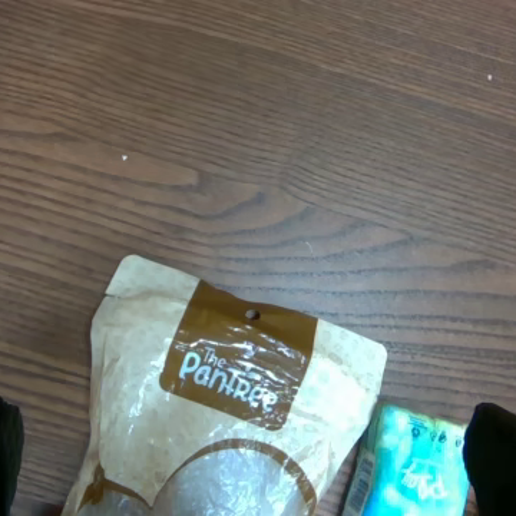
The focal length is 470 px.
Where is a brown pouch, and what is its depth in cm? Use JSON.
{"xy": [225, 402], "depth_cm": 22.7}
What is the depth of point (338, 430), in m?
0.240
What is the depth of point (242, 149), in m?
0.278
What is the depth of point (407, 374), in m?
0.266
